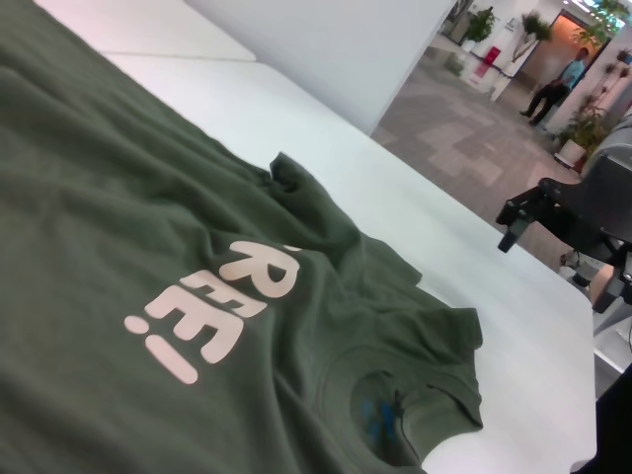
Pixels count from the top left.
Quick one: the spot at (x=533, y=118) or the spot at (x=441, y=141), which is farther out from the camera?
Answer: The spot at (x=533, y=118) is further.
Quick one: the spot at (x=44, y=152) or the spot at (x=453, y=40), which is farther out from the camera?
Answer: The spot at (x=453, y=40) is further.
Quick one: the spot at (x=507, y=351) or the spot at (x=553, y=319), which is farther out from the camera?
Answer: The spot at (x=553, y=319) is further.
Along the viewing direction, how far away is the spot at (x=493, y=57), in meters? No need to be exact.
Answer: Maybe 6.8m.
